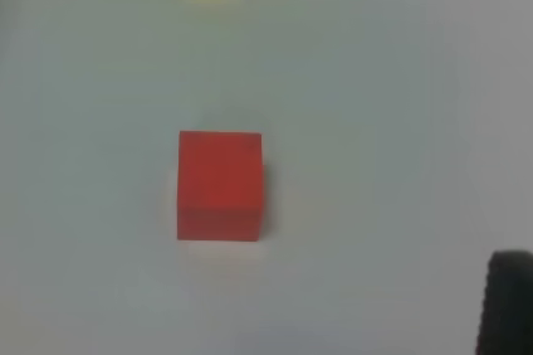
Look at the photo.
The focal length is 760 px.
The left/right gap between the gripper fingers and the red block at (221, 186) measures 2.3cm to the right.
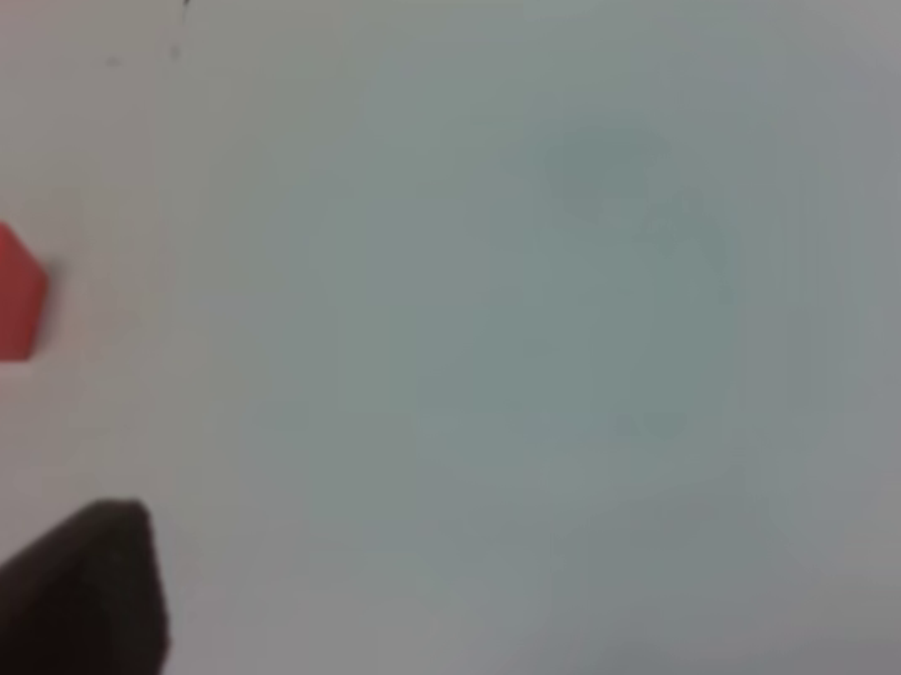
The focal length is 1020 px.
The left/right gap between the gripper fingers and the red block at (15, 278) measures 18.9cm to the left.
